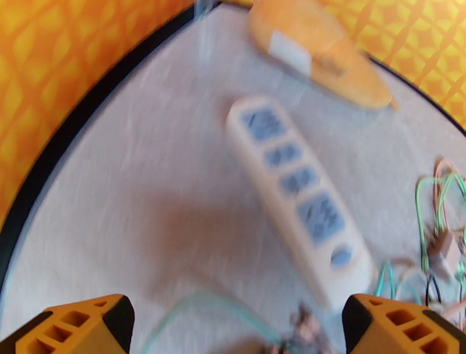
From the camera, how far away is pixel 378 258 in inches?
7.62

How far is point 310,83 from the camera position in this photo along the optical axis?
271 millimetres

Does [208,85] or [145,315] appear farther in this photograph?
[208,85]

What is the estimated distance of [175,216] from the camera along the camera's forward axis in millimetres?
192

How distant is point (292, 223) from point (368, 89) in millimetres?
186

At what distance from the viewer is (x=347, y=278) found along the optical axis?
160mm

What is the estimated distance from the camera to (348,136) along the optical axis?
24.5 centimetres

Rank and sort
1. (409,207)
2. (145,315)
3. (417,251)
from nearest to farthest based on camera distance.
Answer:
(145,315), (417,251), (409,207)

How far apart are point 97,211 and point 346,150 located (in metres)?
0.249

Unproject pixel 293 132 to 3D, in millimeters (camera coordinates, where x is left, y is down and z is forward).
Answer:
(-51, -46, 203)

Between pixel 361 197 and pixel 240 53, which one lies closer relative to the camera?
pixel 361 197

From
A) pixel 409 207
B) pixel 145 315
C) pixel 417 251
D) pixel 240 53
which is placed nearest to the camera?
pixel 145 315

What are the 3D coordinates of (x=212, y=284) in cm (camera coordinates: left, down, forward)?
(1.6, 7.4, 17.3)

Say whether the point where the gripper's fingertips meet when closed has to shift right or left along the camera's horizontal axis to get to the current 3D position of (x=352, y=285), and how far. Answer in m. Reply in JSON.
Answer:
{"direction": "right", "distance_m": 0.087}

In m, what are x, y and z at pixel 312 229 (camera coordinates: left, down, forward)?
(-0.057, 0.031, 0.170)

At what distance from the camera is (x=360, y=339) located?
7.0cm

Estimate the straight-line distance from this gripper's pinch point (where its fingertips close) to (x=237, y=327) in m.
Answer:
0.092

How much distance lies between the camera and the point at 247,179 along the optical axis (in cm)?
21.0

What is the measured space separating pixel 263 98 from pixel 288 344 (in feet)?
0.699

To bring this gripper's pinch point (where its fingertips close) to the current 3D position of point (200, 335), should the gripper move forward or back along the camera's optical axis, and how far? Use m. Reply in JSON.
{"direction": "forward", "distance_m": 0.066}

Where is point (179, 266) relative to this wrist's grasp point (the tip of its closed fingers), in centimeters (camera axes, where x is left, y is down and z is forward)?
(4.4, 1.2, 8.6)

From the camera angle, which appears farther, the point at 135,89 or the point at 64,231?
the point at 135,89

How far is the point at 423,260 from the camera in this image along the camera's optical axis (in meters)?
0.196

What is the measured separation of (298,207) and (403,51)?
14.79 inches

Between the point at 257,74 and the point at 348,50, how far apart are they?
112 millimetres

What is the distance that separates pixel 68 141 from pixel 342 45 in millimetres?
329

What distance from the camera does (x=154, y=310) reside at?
0.160 meters
